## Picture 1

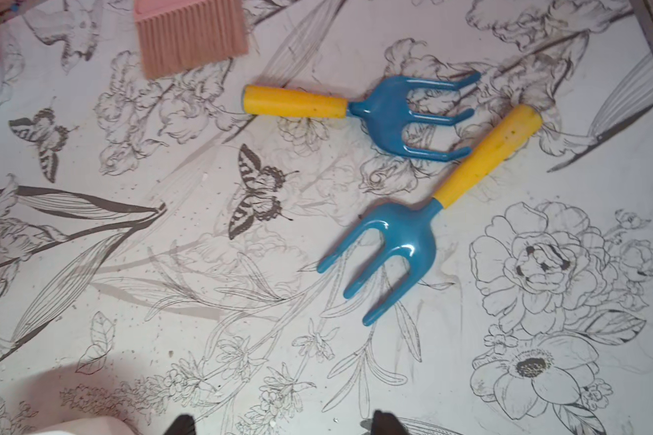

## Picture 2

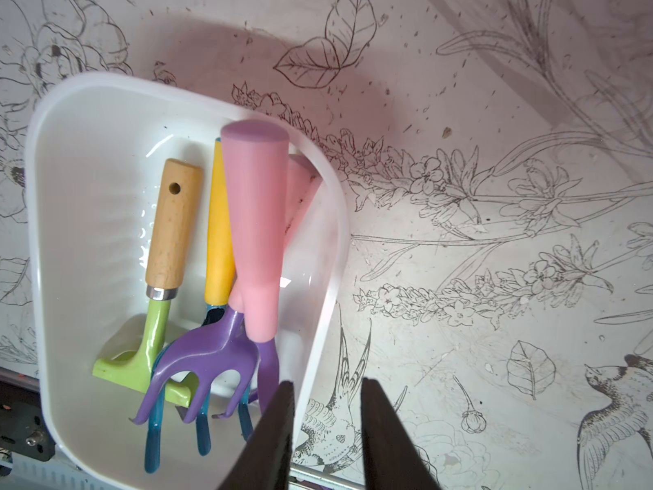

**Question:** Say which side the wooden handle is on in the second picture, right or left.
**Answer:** left

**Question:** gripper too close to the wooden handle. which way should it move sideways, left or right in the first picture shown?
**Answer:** left

